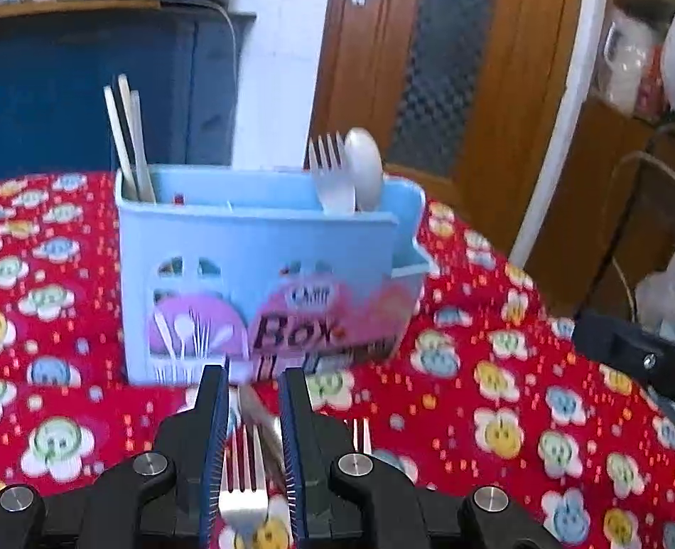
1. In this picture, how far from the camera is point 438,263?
42.3 cm
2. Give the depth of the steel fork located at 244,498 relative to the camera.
18.9 cm
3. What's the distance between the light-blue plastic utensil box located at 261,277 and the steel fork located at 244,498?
11.1 cm
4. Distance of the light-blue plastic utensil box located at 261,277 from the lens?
21.9 cm
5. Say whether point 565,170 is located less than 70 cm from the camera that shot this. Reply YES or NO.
NO
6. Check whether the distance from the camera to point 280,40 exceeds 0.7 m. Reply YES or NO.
YES
